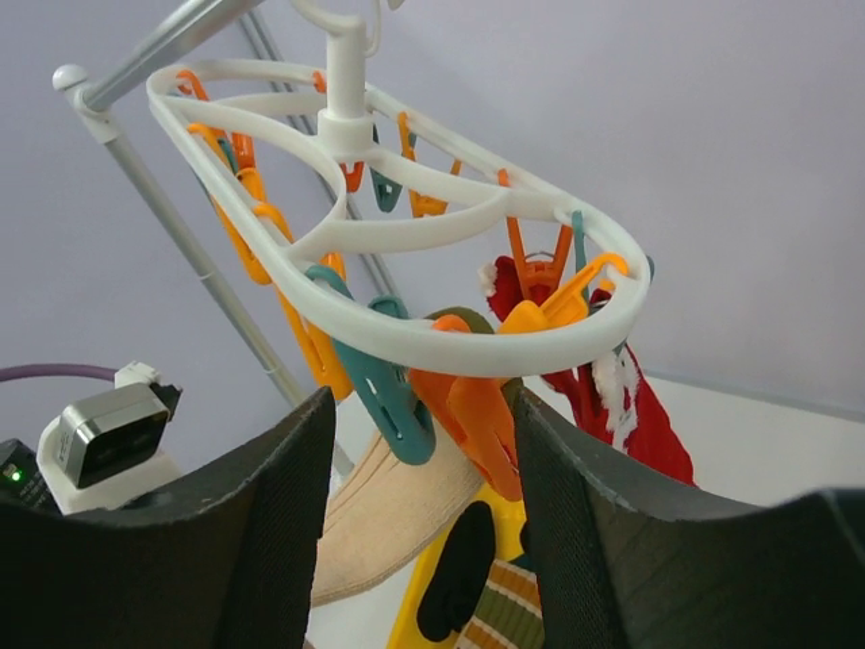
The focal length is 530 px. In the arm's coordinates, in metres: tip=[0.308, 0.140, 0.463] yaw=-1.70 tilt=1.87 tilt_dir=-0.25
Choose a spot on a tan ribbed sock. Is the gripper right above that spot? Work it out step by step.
Tan ribbed sock: pixel (392, 506)
Where the gripper would land: (423, 399)
Gap right in the picture: about -0.040 m
Gap up in the picture: about 0.028 m (measured in the arm's xy plane; from this camera angle, the point appears below the landing spot)
Picture right, in the arm's axes = (cos(yaw), sin(yaw)) = (cos(-1.70), sin(-1.70)) = (-0.129, -0.992)
Picture up, in the arm's axes = (-sin(yaw), cos(yaw)) = (0.992, -0.129)
Move = gap right * picture right + gap up * picture up = -0.040 * (-0.129, -0.992) + 0.028 * (0.992, -0.129) = (0.033, 0.036) m
New position = tip + move = (0.308, 0.140) + (0.033, 0.036) = (0.341, 0.176) m
Length of the move = sqrt(0.033^2 + 0.036^2) = 0.049 m
Lined up (within 0.02 m)? 0.049 >= 0.02, so no
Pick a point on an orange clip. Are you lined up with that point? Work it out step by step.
Orange clip: pixel (469, 406)
Where the gripper would land: (423, 399)
Gap right in the picture: about 0.009 m
Gap up in the picture: about 0.008 m
Picture right, in the arm's axes = (cos(yaw), sin(yaw)) = (cos(-1.70), sin(-1.70)) = (-0.129, -0.992)
Picture up, in the arm's axes = (-sin(yaw), cos(yaw)) = (0.992, -0.129)
Move = gap right * picture right + gap up * picture up = 0.009 * (-0.129, -0.992) + 0.008 * (0.992, -0.129) = (0.007, -0.010) m
New position = tip + move = (0.308, 0.140) + (0.007, -0.010) = (0.315, 0.130) m
Length of the move = sqrt(0.007^2 + (-0.010)^2) = 0.012 m
Lined up (within 0.02 m)? 0.012 < 0.02, so yes
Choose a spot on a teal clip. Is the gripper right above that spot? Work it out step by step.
Teal clip: pixel (403, 419)
Where the gripper would land: (423, 399)
Gap right in the picture: about -0.014 m
Gap up in the picture: about 0.015 m (measured in the arm's xy plane; from this camera angle, the point appears below the landing spot)
Picture right, in the arm's axes = (cos(yaw), sin(yaw)) = (cos(-1.70), sin(-1.70)) = (-0.129, -0.992)
Picture up, in the arm's axes = (-sin(yaw), cos(yaw)) = (0.992, -0.129)
Move = gap right * picture right + gap up * picture up = -0.014 * (-0.129, -0.992) + 0.015 * (0.992, -0.129) = (0.017, 0.012) m
New position = tip + move = (0.308, 0.140) + (0.017, 0.012) = (0.325, 0.152) m
Length of the move = sqrt(0.017^2 + 0.012^2) = 0.021 m
Lined up (within 0.02 m)? 0.021 >= 0.02, so no
